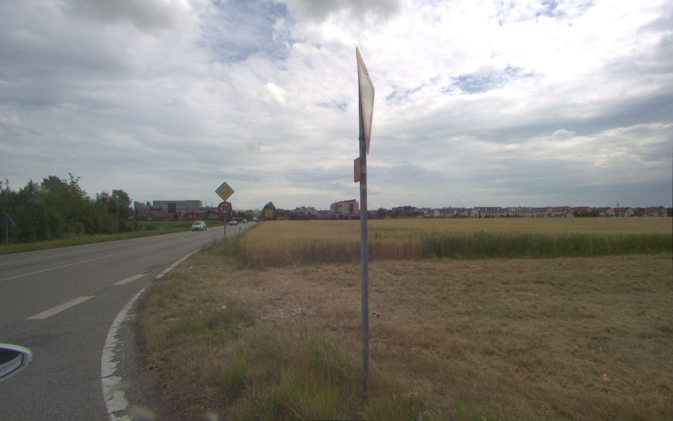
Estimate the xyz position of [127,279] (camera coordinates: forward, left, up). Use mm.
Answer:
(8915, 5439, -1544)

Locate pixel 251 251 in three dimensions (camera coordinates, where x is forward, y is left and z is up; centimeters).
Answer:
(1355, 335, -129)

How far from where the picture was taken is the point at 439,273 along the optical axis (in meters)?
10.2

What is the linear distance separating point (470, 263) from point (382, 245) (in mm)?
3225

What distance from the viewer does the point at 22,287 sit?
8.08 metres

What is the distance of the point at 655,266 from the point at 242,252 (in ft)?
51.4

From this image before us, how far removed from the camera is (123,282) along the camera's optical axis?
8.46 meters

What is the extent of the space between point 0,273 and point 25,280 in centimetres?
252

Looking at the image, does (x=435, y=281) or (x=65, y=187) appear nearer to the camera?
(x=435, y=281)

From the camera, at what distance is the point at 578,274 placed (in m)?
9.99

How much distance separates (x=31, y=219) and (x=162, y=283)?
113 feet

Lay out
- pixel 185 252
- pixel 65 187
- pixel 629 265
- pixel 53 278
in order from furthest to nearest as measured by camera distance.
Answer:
1. pixel 65 187
2. pixel 185 252
3. pixel 629 265
4. pixel 53 278

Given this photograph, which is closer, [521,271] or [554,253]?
[521,271]

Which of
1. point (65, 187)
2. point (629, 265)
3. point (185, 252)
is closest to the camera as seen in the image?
point (629, 265)

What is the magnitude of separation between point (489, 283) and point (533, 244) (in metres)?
7.85

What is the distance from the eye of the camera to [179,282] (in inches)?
304

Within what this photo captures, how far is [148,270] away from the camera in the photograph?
10545mm

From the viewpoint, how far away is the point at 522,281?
889 cm

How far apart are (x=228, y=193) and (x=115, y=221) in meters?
41.2

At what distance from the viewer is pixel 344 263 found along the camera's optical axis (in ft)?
39.0

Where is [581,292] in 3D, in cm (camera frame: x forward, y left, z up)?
(769, -545, -161)

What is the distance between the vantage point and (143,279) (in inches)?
347

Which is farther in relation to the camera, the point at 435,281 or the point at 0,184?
the point at 0,184
